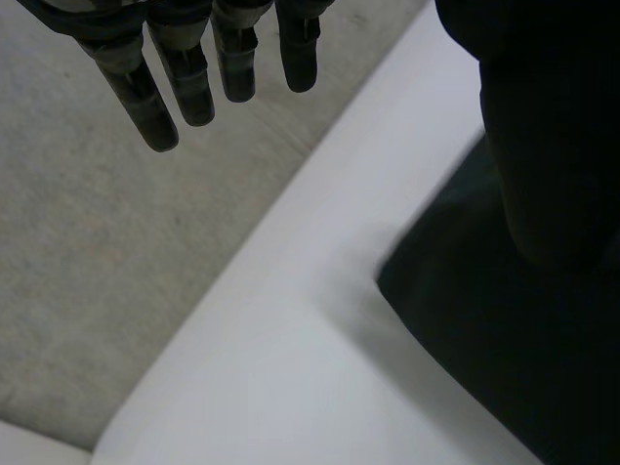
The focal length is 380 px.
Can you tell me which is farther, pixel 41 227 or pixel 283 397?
pixel 41 227

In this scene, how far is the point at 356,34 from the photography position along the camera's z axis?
60.5 centimetres

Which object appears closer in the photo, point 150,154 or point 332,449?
point 332,449

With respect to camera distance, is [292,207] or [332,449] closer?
[332,449]

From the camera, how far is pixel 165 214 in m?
0.553

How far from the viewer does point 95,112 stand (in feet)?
1.640

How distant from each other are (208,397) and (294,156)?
370 mm

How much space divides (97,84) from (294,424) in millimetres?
480

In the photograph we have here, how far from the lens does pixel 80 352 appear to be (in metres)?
0.547

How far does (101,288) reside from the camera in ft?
1.776

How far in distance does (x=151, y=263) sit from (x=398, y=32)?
1.758ft

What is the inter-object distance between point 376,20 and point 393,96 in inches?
7.54

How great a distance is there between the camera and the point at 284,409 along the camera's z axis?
275mm

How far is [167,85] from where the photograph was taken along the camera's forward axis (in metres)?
0.522

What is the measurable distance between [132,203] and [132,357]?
0.232 metres

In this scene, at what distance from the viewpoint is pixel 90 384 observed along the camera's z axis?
0.560 meters

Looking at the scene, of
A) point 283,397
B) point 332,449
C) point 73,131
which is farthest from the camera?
point 73,131

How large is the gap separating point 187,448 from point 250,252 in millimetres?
273

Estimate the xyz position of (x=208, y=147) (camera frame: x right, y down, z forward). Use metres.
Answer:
(-0.147, -0.123, 0.557)

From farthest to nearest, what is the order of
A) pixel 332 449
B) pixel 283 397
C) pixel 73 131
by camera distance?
pixel 73 131
pixel 283 397
pixel 332 449

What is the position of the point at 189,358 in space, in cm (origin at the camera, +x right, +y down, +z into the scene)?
(-15.3, 16.0, 48.6)

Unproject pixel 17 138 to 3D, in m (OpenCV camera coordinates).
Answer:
(-0.365, -0.118, 0.476)

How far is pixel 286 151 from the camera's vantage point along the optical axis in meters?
0.599
